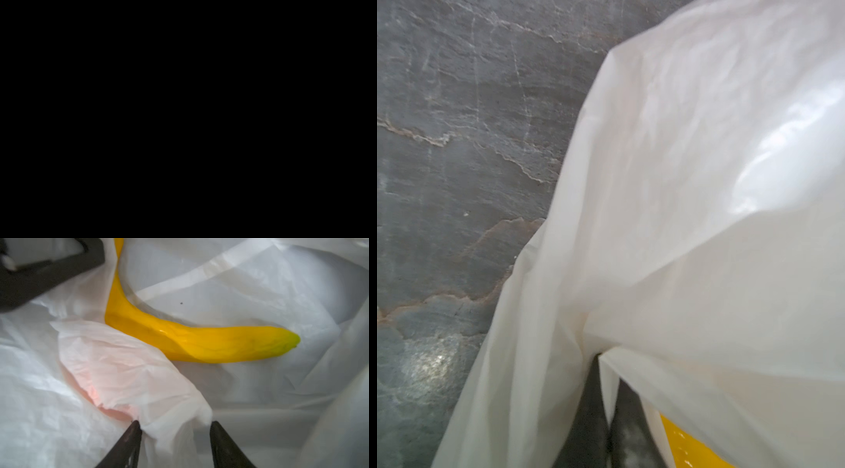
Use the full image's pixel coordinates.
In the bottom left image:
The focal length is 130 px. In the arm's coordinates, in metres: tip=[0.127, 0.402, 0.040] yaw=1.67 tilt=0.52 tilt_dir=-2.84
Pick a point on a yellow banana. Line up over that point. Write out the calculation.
Yellow banana: at (199, 341)
Going straight down, the gripper lands at: (178, 409)
Gap right in the picture ≈ 0.019 m
Gap up in the picture ≈ 0.060 m
Picture right, in the arm's axes = (cos(yaw), sin(yaw)) = (cos(1.67), sin(1.67)) = (-0.099, 0.995)
Picture up, in the arm's axes = (-sin(yaw), cos(yaw)) = (-0.995, -0.099)
Move = gap right × picture right + gap up × picture up = 0.019 × (-0.099, 0.995) + 0.060 × (-0.995, -0.099) = (-0.062, 0.013) m
Goal = tip + move = (0.127, 0.402) + (-0.062, 0.013) = (0.065, 0.415) m
Distance to move = √((-0.062)² + 0.013²) = 0.063 m
Lined up before the move (within 0.02 m)? 0.063 ≥ 0.02, so no
